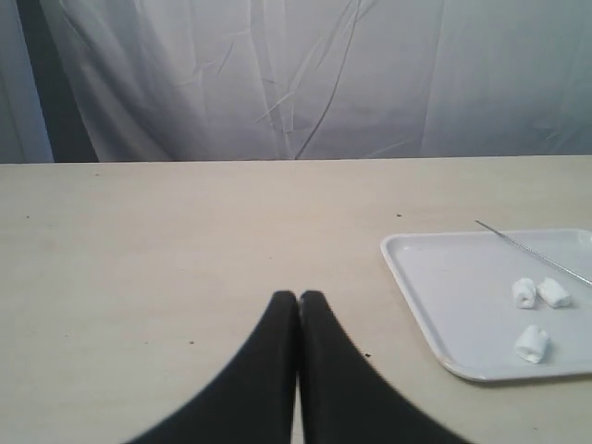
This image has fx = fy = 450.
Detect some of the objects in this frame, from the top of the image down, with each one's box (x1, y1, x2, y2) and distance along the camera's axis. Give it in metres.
1. white tray: [381, 229, 592, 381], 0.435 m
2. small white object: [537, 278, 572, 308], 0.418 m
3. small white object: [512, 278, 536, 309], 0.410 m
4. small white object: [514, 325, 549, 364], 0.360 m

